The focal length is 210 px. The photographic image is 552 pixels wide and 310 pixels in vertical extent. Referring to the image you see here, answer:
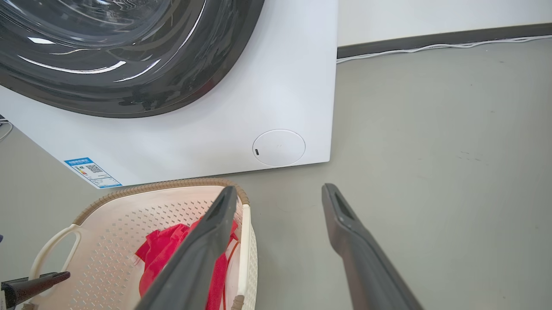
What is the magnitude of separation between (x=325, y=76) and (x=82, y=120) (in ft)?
1.47

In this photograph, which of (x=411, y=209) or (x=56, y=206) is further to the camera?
(x=56, y=206)

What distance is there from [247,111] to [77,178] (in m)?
0.63

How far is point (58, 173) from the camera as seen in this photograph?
2.211 feet

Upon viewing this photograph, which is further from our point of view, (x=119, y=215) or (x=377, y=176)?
(x=377, y=176)

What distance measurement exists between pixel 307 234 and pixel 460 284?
253 millimetres

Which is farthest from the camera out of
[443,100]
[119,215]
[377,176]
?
[443,100]

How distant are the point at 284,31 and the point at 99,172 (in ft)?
1.75

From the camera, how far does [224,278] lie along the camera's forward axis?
337 mm

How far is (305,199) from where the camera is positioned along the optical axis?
46.8cm

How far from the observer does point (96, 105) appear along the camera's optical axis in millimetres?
335

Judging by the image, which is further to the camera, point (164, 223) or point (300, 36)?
point (164, 223)

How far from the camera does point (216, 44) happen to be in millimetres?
282

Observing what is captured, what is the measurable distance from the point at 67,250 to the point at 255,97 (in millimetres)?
556

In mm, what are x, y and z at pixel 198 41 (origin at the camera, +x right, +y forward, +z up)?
(-103, 281, 175)

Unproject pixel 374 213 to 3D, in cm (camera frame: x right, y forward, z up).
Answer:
(19.6, 42.2, -8.2)

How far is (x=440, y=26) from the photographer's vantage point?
2.422ft

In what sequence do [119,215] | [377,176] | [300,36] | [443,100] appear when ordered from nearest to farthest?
[300,36] → [119,215] → [377,176] → [443,100]

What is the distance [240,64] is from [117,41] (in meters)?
0.17

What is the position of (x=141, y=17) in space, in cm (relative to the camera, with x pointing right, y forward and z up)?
(-18.1, 27.7, 21.0)

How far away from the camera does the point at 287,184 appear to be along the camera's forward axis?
503 millimetres

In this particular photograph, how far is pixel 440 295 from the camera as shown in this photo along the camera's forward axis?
31.7cm

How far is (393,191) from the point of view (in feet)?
1.47
